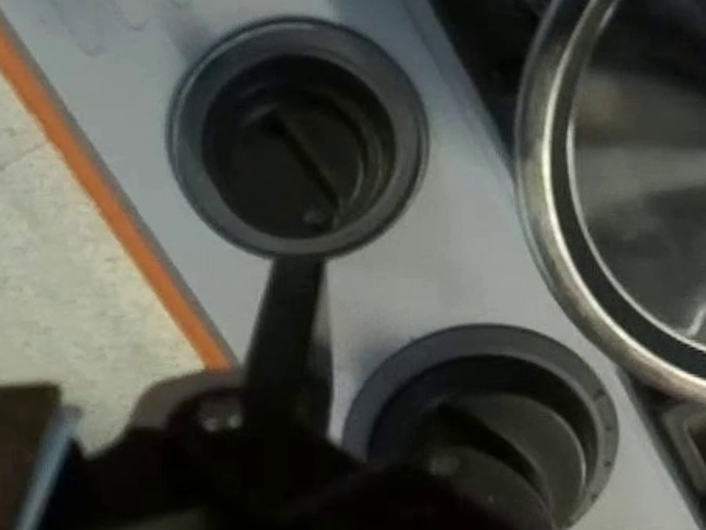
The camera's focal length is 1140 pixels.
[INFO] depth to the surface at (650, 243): 18.3 centimeters.
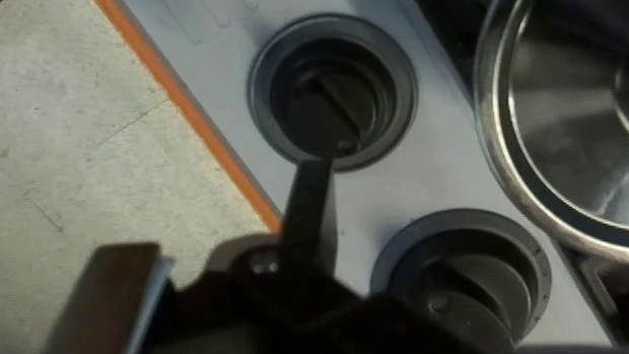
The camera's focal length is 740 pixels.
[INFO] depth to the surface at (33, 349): 117.0 centimeters.
